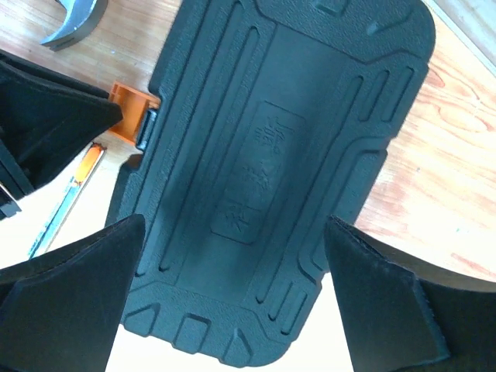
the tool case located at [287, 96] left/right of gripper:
right
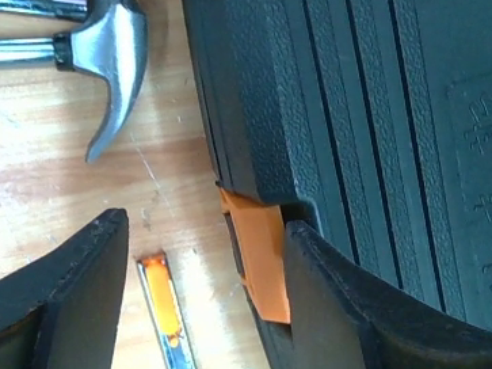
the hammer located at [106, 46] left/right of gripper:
left
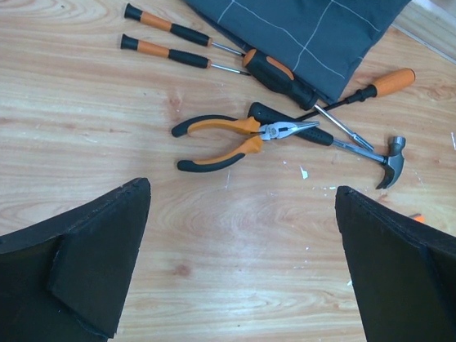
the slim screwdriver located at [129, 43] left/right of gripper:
left
